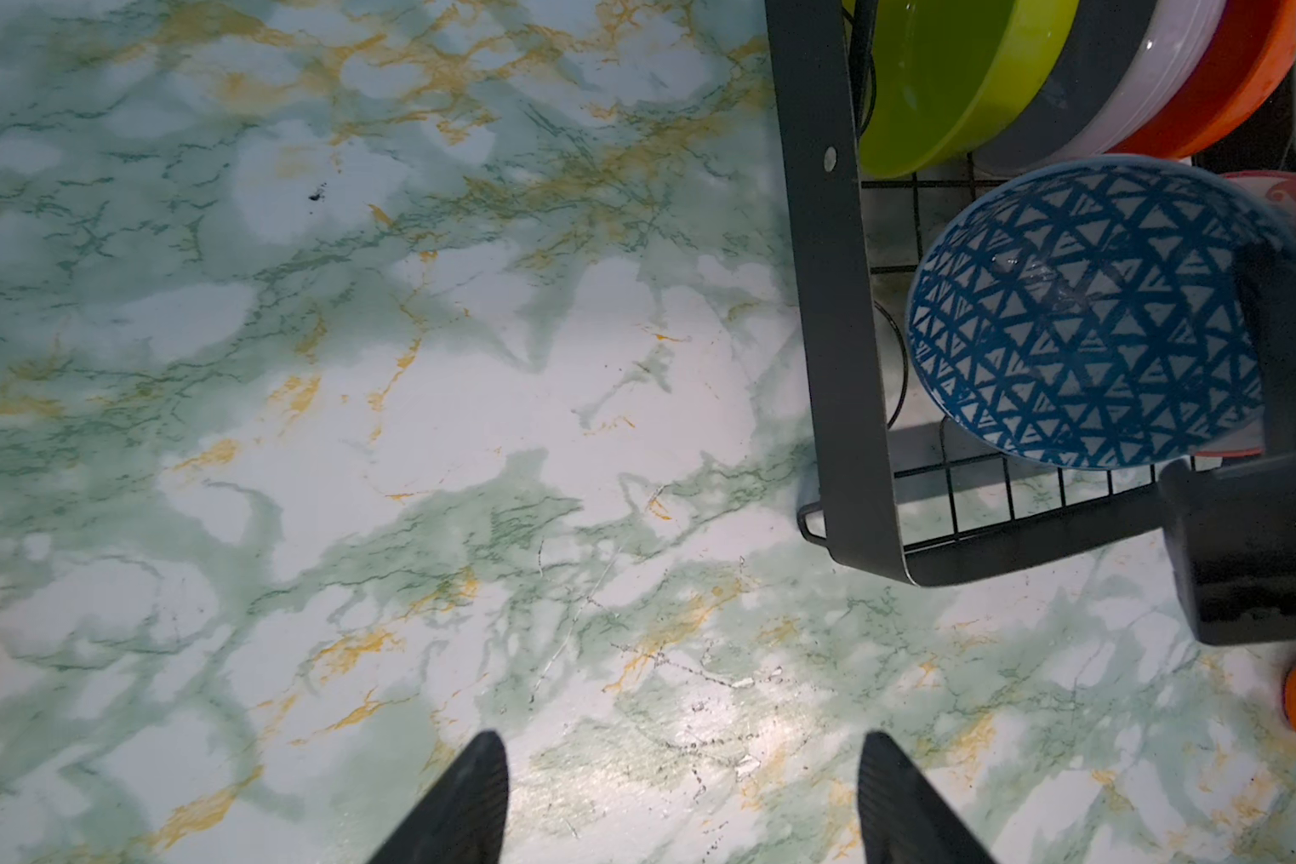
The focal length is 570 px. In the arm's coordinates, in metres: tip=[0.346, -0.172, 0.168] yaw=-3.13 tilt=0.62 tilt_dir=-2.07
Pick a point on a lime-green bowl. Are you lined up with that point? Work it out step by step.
Lime-green bowl: pixel (999, 3)
Going straight down, the gripper lands at: (548, 593)
Gap right in the picture ≈ 0.135 m
Gap up in the picture ≈ 0.195 m
Picture right, in the arm's axes = (cos(yaw), sin(yaw)) = (cos(-3.13), sin(-3.13)) = (-1.000, -0.012)
Picture up, in the arm's axes = (-sin(yaw), cos(yaw)) = (0.012, -1.000)
Move = gap right × picture right + gap up × picture up = 0.135 × (-1.000, -0.012) + 0.195 × (0.012, -1.000) = (-0.133, -0.197) m
New position = tip + move = (0.346, -0.172) + (-0.133, -0.197) = (0.213, -0.369) m
Length of the move = √((-0.133)² + (-0.197)²) = 0.238 m
Lined up (within 0.02 m)? 0.238 ≥ 0.02, so no
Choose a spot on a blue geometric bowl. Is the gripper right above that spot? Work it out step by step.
Blue geometric bowl: pixel (1084, 354)
Going straight down, the gripper lands at: (548, 593)
Gap right in the picture ≈ 0.174 m
Gap up in the picture ≈ 0.085 m
Picture right, in the arm's axes = (cos(yaw), sin(yaw)) = (cos(-3.13), sin(-3.13)) = (-1.000, -0.012)
Picture up, in the arm's axes = (-sin(yaw), cos(yaw)) = (0.012, -1.000)
Move = gap right × picture right + gap up × picture up = 0.174 × (-1.000, -0.012) + 0.085 × (0.012, -1.000) = (-0.173, -0.087) m
New position = tip + move = (0.346, -0.172) + (-0.173, -0.087) = (0.173, -0.259) m
Length of the move = √((-0.173)² + (-0.087)²) = 0.194 m
Lined up (within 0.02 m)? 0.194 ≥ 0.02, so no
